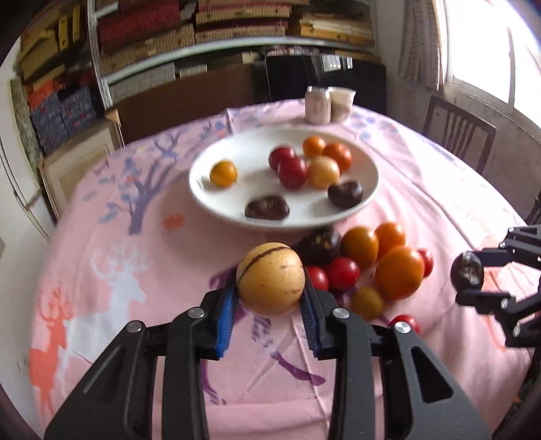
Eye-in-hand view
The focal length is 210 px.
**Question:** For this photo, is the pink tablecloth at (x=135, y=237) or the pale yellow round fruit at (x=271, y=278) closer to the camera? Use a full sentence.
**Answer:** When the pink tablecloth at (x=135, y=237) and the pale yellow round fruit at (x=271, y=278) are compared by distance to the camera, the closer is the pale yellow round fruit.

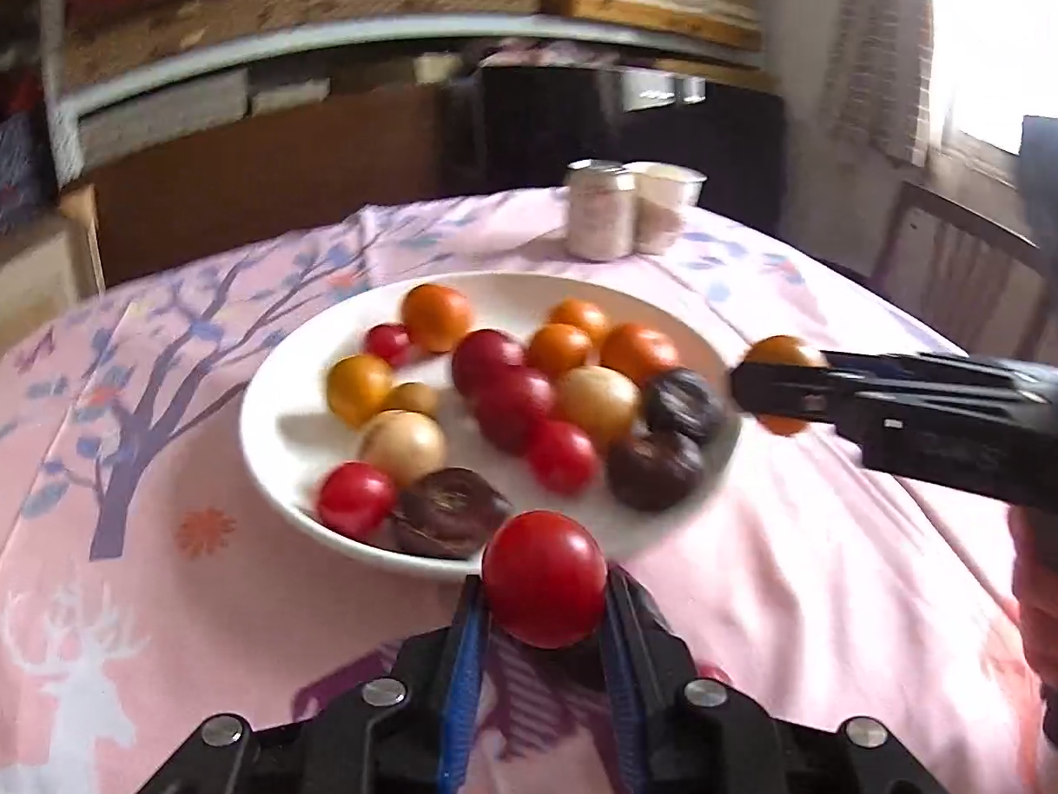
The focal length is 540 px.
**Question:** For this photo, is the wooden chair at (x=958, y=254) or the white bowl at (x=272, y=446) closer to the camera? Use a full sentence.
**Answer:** When the wooden chair at (x=958, y=254) and the white bowl at (x=272, y=446) are compared by distance to the camera, the closer is the white bowl.

